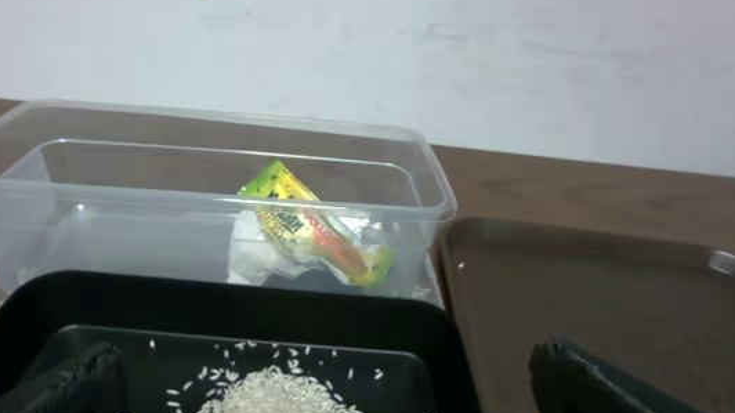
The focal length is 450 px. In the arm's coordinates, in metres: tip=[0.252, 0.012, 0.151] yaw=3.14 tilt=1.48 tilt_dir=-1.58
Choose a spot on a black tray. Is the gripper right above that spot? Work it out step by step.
Black tray: at (158, 301)
Where the gripper would land: below the picture
Offset right in the picture: about -0.094 m
Offset up in the picture: about 0.153 m
Picture right, in the arm's axes = (cos(yaw), sin(yaw)) = (cos(3.14), sin(3.14)) = (-1.000, 0.002)
Picture up, in the arm's axes = (-sin(yaw), cos(yaw)) = (-0.002, -1.000)
Move = offset right * picture right + offset up * picture up = -0.094 * (-1.000, 0.002) + 0.153 * (-0.002, -1.000) = (0.094, -0.153) m
New position = tip + move = (0.252, 0.012) + (0.094, -0.153) = (0.346, -0.141) m
Length of the move = sqrt(0.094^2 + (-0.153)^2) = 0.180 m
Lined up (within 0.02 m)? 0.180 >= 0.02, so no
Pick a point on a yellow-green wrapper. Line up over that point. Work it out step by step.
Yellow-green wrapper: at (311, 234)
Where the gripper would land: below the picture
Offset right in the picture: about 0.001 m
Offset up in the picture: about 0.169 m
Picture right, in the arm's axes = (cos(yaw), sin(yaw)) = (cos(3.14), sin(3.14)) = (-1.000, 0.002)
Picture up, in the arm's axes = (-sin(yaw), cos(yaw)) = (-0.002, -1.000)
Move = offset right * picture right + offset up * picture up = 0.001 * (-1.000, 0.002) + 0.169 * (-0.002, -1.000) = (-0.001, -0.169) m
New position = tip + move = (0.252, 0.012) + (-0.001, -0.169) = (0.251, -0.157) m
Length of the move = sqrt((-0.001)^2 + (-0.169)^2) = 0.169 m
Lined up before the move (within 0.02 m)? 0.169 >= 0.02, so no
